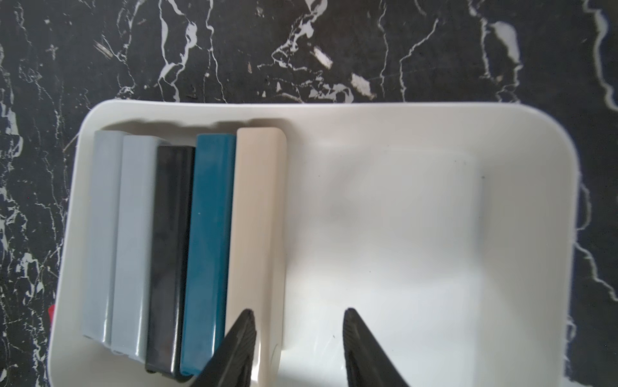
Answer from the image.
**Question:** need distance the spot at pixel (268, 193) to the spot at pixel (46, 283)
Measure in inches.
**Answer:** 9.9 in.

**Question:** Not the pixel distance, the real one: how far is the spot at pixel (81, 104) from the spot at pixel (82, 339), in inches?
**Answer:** 7.5 in.

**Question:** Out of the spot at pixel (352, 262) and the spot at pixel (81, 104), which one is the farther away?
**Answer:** The spot at pixel (81, 104).

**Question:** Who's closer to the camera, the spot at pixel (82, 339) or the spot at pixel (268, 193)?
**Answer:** The spot at pixel (268, 193).

